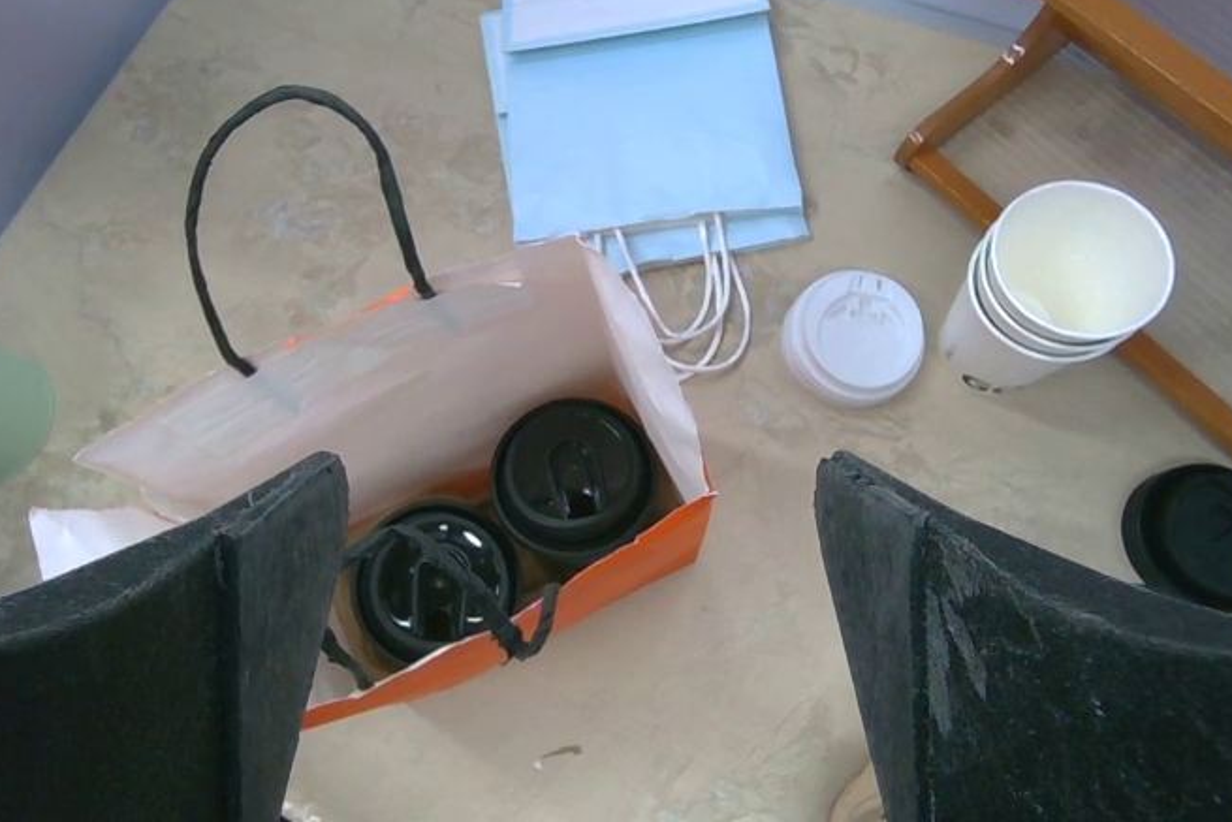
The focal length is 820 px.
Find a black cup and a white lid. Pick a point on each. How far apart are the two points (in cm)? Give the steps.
Black cup: pixel (570, 469), depth ≈ 42.5 cm
White lid: pixel (852, 322), depth ≈ 52.9 cm
Difference across the image ≈ 19.9 cm
Depth difference = 52.9 − 42.5 = 10.4 cm
Distance = √(difference across the image² + depth difference²) = √(19.9² + 10.4²) = 22.5 cm
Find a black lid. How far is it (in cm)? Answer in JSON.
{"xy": [1208, 529], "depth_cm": 47.2}
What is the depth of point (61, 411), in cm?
61.0
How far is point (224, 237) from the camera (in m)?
0.64
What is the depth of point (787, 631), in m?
0.51
